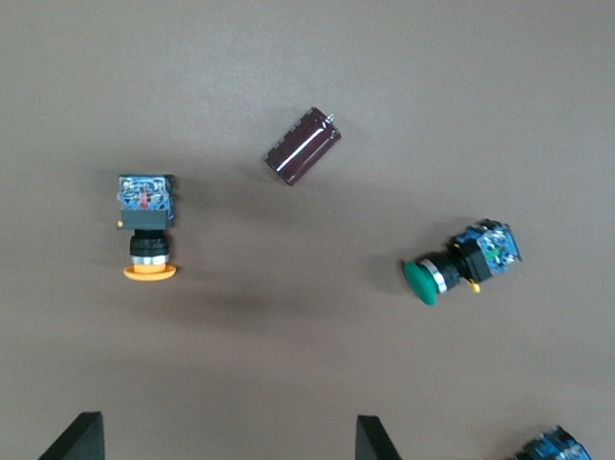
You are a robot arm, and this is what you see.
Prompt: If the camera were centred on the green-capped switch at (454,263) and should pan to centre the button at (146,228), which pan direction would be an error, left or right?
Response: Right

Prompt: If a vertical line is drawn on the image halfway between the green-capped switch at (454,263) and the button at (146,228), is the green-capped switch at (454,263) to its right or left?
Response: Right

